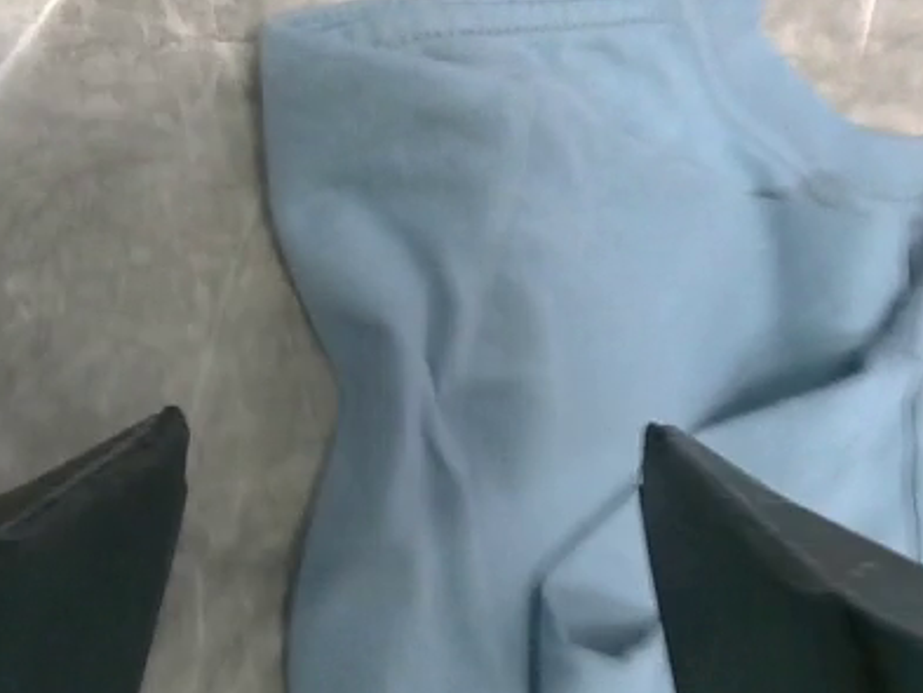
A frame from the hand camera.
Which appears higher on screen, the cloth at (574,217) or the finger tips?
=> the cloth at (574,217)
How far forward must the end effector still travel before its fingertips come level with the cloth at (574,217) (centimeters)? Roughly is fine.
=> about 7cm
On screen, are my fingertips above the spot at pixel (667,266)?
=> no
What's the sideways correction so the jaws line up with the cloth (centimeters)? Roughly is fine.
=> right 3cm
